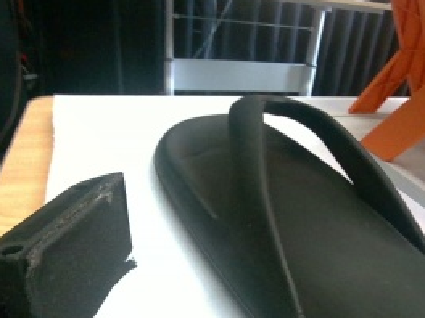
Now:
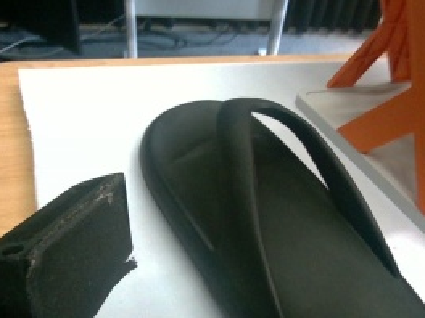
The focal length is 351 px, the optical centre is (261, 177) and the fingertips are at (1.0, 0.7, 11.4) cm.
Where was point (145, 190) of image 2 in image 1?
[157, 187]
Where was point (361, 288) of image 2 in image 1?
[388, 267]
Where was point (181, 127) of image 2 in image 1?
[197, 132]
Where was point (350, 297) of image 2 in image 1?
[374, 273]
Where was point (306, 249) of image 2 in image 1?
[323, 228]
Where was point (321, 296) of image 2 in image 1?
[339, 270]
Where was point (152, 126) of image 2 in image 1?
[168, 132]
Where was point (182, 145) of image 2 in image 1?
[197, 145]
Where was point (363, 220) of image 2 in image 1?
[388, 202]
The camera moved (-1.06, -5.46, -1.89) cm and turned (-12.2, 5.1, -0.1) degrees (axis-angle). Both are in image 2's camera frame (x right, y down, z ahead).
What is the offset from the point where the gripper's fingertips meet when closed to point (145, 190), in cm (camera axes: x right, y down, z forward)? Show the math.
Same point in image 1: (157, 187)
Lens distortion: small
With the camera's turn undone = (157, 187) rotated by (12.2, -5.1, 0.1) degrees = (120, 110)
Parallax in y = 110 - 190 = -80 px
Pixels from centre = 110 - 177 = -67 px
Depth = (focal length * move down - pixels from centre * move ahead) / parallax = (351 * (-5.46) - (-67) * (-1.89)) / (-80) = (-1916.46 - 126.63) / (-80) = -2043.09 / (-80) = 25.5 cm
Right of the camera = (x - centre x) * depth / focal length = (145 - 261) * 25.5 / 351 = -8.4 cm
Down from the camera = (y - centre y) * depth / focal length = (190 - 177) * 25.5 / 351 = 0.9 cm
From the fingertips = (right, down, depth) - fingertips = (-8.4, 0.9, 25.5) - (1.0, 0.7, 11.4) = (-9.4, 0.2, 14.1) cm
Between the fingers? no
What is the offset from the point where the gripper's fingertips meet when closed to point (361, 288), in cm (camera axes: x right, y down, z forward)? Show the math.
Same point in image 1: (388, 267)
Lens distortion: small
With the camera's turn undone = (388, 267) rotated by (12.2, -5.1, 0.1) degrees = (350, 189)
Parallax in y = 189 - 288 = -99 px
Pixels from centre = 189 - 177 = 12 px
Depth = (focal length * move down - pixels from centre * move ahead) / parallax = (351 * (-5.46) - 12 * (-1.89)) / (-99) = (-1916.46 - (-22.68)) / (-99) = -1893.78 / (-99) = 19.1 cm
Right of the camera = (x - centre x) * depth / focal length = (361 - 261) * 19.1 / 351 = 5.4 cm
Down from the camera = (y - centre y) * depth / focal length = (288 - 177) * 19.1 / 351 = 6.0 cm
From the fingertips = (right, down, depth) - fingertips = (5.4, 6.0, 19.1) - (1.0, 0.7, 11.4) = (4.4, 5.3, 7.7) cm
Between the fingers? no
